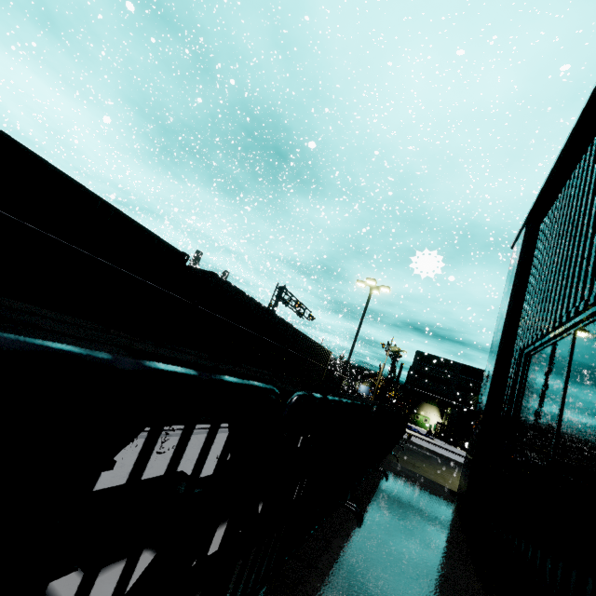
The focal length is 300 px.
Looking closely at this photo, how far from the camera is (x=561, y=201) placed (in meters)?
4.48

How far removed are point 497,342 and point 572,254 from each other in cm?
226

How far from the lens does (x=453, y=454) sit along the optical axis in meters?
32.1

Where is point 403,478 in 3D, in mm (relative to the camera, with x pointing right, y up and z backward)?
(1730, -2950, -4879)

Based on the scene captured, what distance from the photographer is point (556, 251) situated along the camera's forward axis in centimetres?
404

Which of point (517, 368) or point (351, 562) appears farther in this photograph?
point (517, 368)

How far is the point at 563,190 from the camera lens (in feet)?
14.8

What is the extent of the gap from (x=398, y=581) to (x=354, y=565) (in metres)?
0.31

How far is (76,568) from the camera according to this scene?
102 inches

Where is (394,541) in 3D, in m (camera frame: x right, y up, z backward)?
(0.81, -2.05, -2.51)

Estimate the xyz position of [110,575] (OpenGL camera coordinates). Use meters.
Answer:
(-1.93, -2.85, -3.06)

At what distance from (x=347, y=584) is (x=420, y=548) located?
1216 millimetres

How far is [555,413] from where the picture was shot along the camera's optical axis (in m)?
3.07

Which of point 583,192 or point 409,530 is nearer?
point 409,530

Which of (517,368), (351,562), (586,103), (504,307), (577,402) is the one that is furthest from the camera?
(504,307)

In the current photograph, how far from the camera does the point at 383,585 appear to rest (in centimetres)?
186

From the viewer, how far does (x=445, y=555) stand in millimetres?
2627

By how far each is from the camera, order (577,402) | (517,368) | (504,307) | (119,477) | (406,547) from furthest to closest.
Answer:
(504,307) > (119,477) > (517,368) > (577,402) > (406,547)

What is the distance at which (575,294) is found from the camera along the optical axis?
9.92 feet

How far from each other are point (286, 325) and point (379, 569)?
11.2 m

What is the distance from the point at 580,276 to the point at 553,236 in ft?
5.88

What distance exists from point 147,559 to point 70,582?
2.63ft

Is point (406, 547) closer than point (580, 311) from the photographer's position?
Yes
